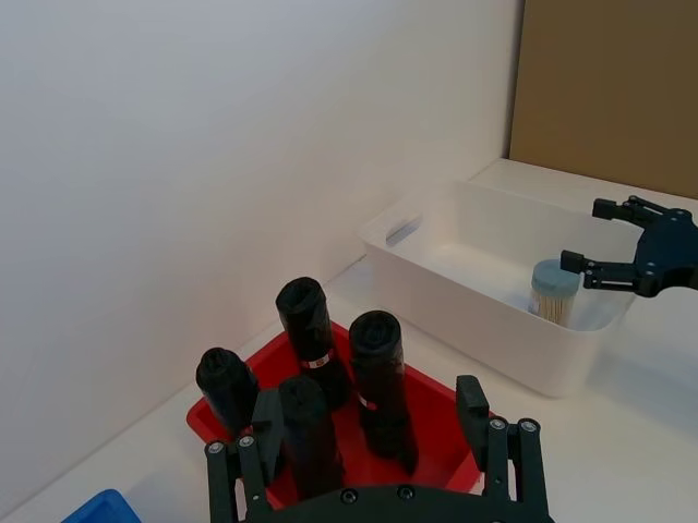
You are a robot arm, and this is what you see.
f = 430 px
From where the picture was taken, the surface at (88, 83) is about 34.0 centimetres away.
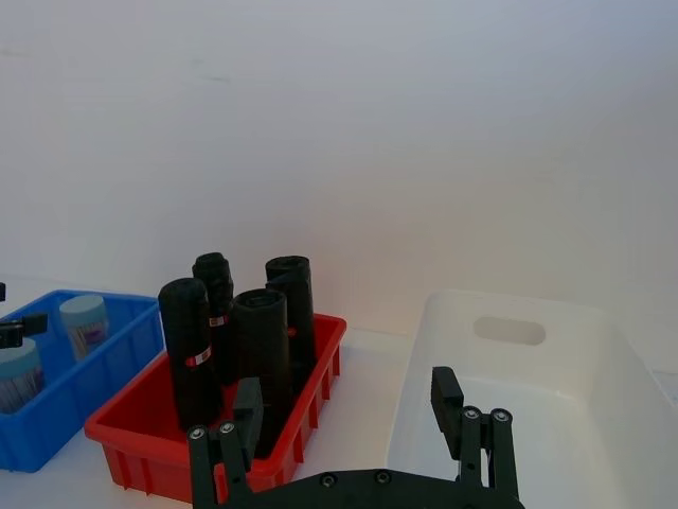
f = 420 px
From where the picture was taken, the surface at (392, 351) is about 56.4 centimetres away.
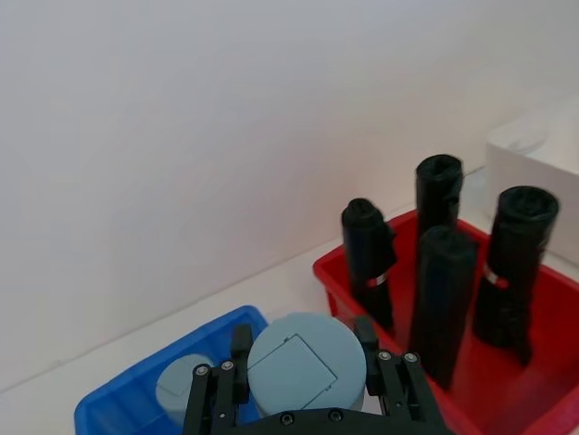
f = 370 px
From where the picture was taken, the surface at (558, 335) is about 32.9 centimetres away.
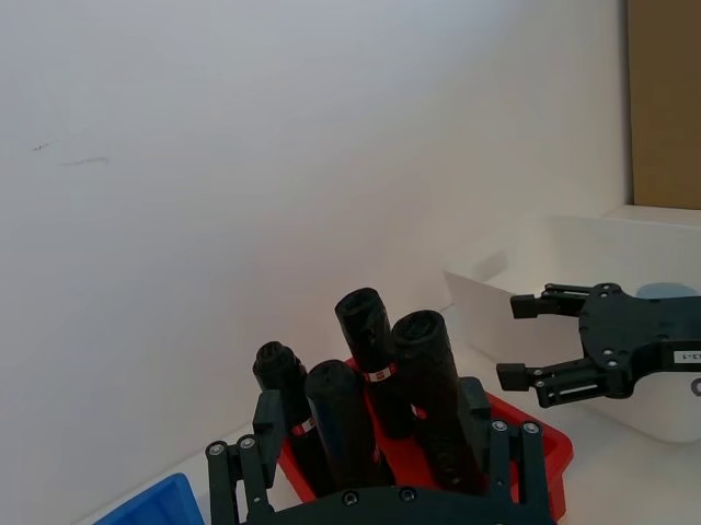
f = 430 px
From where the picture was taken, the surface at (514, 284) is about 59.5 centimetres away.
